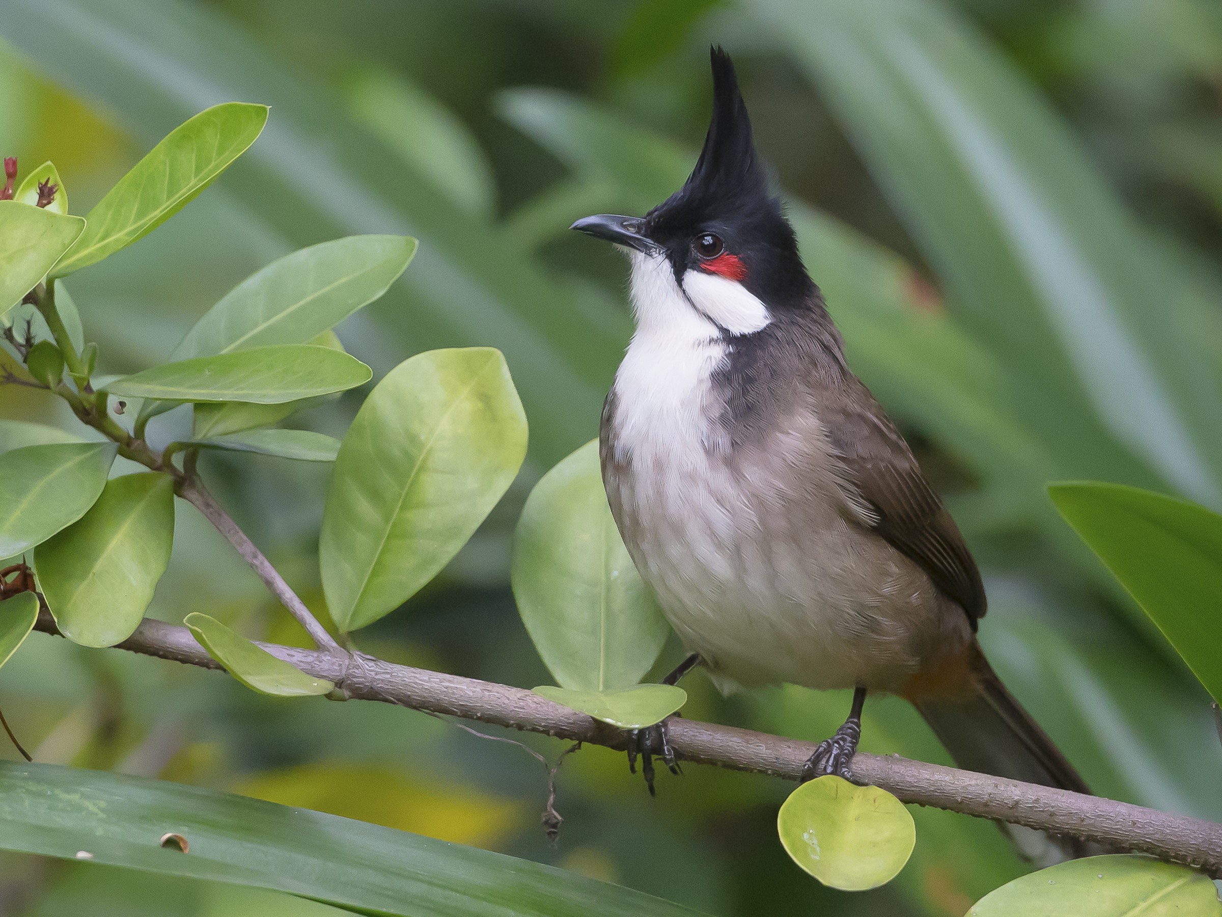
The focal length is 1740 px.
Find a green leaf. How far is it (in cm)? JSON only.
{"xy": [417, 477], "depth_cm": 26.2}
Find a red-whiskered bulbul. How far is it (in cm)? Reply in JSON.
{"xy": [787, 476], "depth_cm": 30.8}
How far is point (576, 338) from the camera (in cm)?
37.7
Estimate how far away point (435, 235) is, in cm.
37.2
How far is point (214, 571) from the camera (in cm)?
37.3
